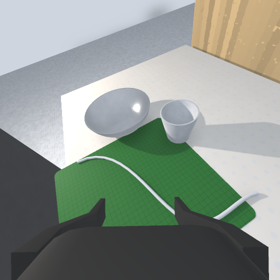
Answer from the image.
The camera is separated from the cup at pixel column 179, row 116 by 357 mm.
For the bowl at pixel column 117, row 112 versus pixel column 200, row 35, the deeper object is pixel column 200, row 35.
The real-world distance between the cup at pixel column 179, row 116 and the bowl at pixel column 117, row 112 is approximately 207 mm.
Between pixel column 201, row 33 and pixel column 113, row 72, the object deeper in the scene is pixel column 113, row 72.
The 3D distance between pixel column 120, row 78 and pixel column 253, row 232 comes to 637 mm.
